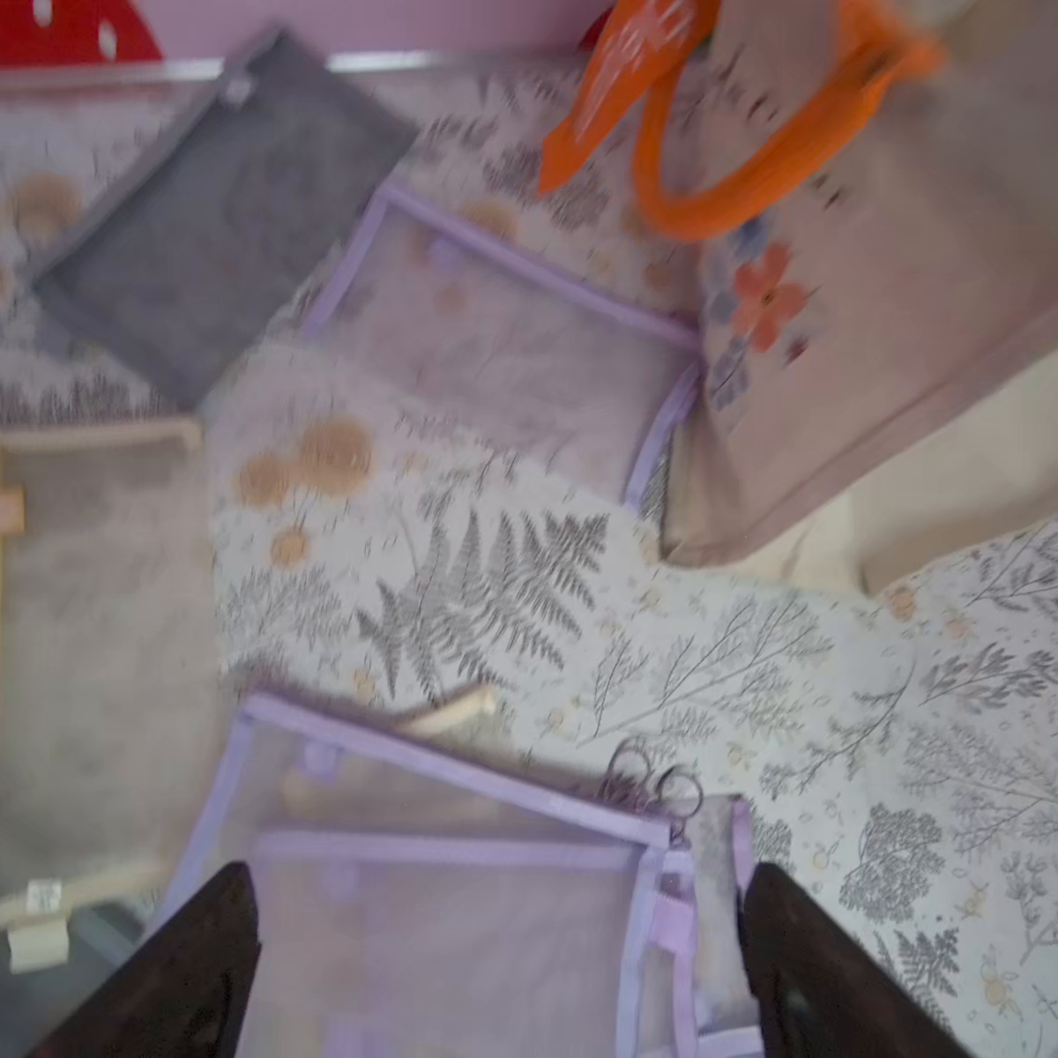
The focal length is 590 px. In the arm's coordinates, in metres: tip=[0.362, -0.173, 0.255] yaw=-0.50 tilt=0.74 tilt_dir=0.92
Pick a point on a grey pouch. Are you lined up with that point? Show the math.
Grey pouch: pixel (202, 240)
Spot straight below the gripper: (451, 764)
Error right in the picture ≈ -0.159 m
Error up in the picture ≈ 0.291 m
Picture right, in the arm's axes = (cos(yaw), sin(yaw)) = (cos(-0.50), sin(-0.50)) = (0.878, -0.479)
Picture up, in the arm's axes = (-sin(yaw), cos(yaw)) = (0.479, 0.878)
Move = error right * picture right + error up * picture up = -0.159 * (0.878, -0.479) + 0.291 * (0.479, 0.878) = (0.000, 0.332) m
Target = tip + move = (0.362, -0.173) + (0.000, 0.332) = (0.362, 0.159) m
Distance to move = sqrt(0.000^2 + 0.332^2) = 0.332 m
Lined up (within 0.02 m)? 0.332 >= 0.02, so no
